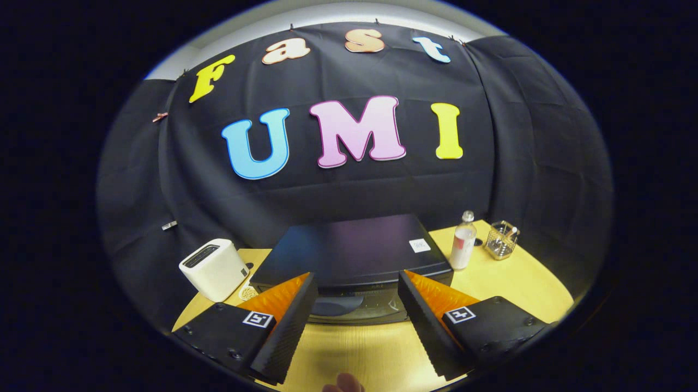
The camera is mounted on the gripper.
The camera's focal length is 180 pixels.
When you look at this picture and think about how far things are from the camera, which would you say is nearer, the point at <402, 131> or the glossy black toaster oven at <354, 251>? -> Looks like the glossy black toaster oven at <354, 251>.
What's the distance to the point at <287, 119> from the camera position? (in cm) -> Approximately 59.4 cm.
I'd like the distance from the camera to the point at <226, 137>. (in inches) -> Estimated at 22.8 in.
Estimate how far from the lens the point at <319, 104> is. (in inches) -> That's 23.0 in.
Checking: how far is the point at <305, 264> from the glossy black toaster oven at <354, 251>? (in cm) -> Approximately 9.0 cm.
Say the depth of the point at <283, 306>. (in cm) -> Somewhere near 8.7 cm.
